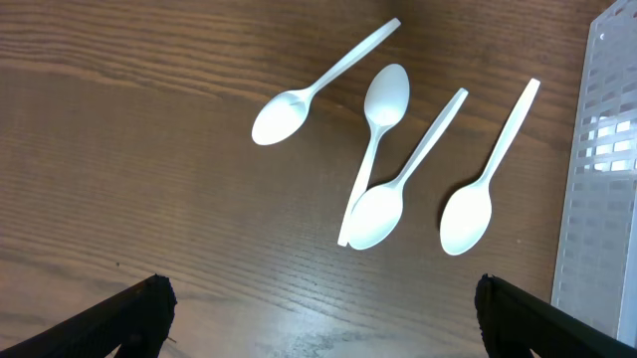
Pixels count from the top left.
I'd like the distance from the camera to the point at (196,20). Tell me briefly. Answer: That's 31.1 cm.
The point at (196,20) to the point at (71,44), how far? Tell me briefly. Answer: Best guess: 13.4 cm.
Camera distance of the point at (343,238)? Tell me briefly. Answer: About 28.9 cm from the camera.
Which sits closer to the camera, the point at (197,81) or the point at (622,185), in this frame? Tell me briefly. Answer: That's the point at (622,185).
